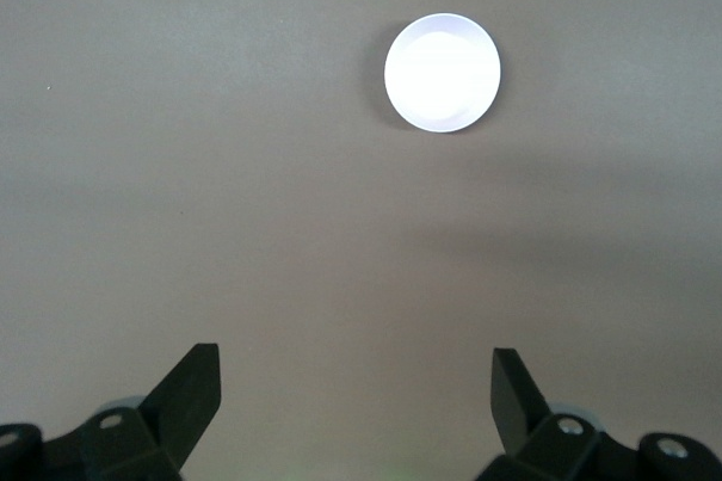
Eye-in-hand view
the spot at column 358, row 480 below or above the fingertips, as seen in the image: below
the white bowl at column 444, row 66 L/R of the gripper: right
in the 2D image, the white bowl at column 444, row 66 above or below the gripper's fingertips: above
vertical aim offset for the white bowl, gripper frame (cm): up 17.9
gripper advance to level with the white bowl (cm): 36.7
